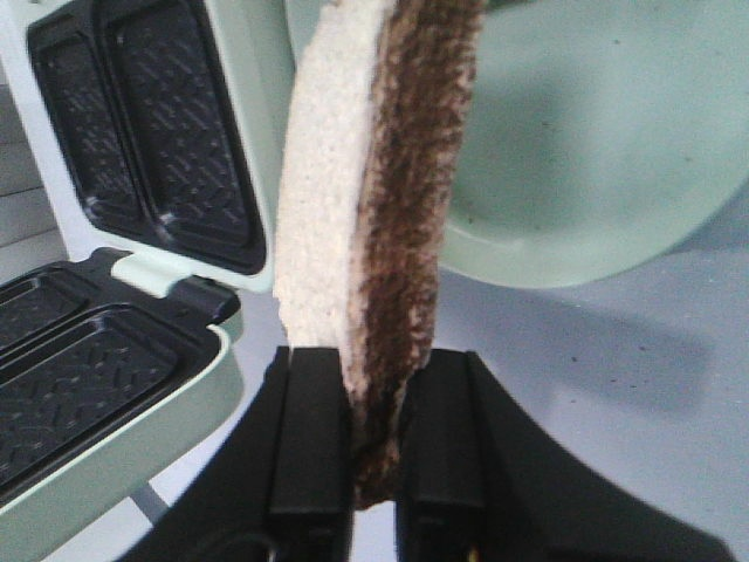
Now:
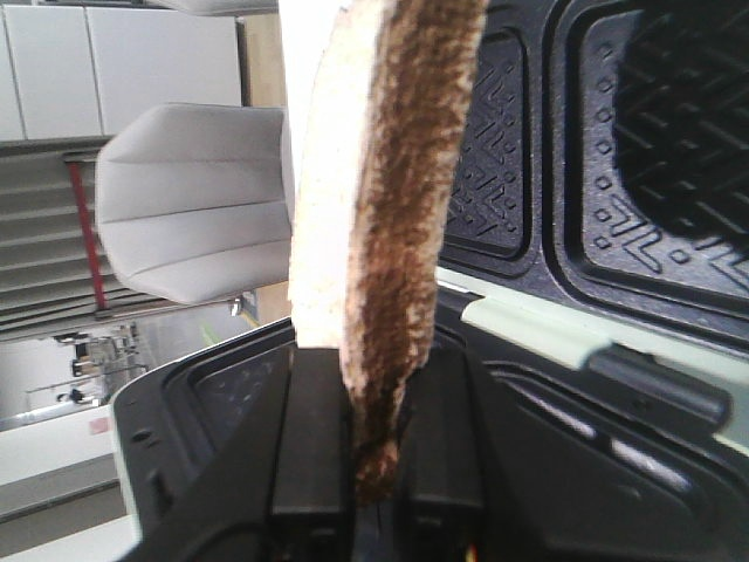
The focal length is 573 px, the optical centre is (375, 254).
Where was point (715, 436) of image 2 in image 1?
[209, 325]
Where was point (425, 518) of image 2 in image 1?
on the gripper
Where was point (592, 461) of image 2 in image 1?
[143, 361]
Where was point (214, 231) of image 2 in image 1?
[12, 219]
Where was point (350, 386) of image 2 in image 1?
moved
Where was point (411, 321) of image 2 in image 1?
moved
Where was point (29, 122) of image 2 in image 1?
out of view
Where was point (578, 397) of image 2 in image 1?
[152, 318]
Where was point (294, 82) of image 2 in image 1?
[11, 66]
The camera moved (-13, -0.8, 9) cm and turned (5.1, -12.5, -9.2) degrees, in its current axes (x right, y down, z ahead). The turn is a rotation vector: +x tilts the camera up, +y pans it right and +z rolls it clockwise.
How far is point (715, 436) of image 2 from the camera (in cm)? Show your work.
Same point in image 1: (209, 325)
Lens distortion: small
Without the rotation = (209, 325) rotated by (-5.1, 12.5, 9.2) degrees = (324, 357)
Disparity in x = 324 - 715 = -391 px
Pixels from centre = 324 - 375 = -51 px
Depth = (focal length · move right - pixels from centre · move ahead) / disparity = (573 · (-13) - (-51) · 9) / (-391) = (-7449 - (-459)) / (-391) = -6990 / (-391) = 17.9 cm
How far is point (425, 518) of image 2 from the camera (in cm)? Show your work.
Same point in image 1: it moves with the camera, so can't triangulate
Depth by eye ≈ 7.9 cm
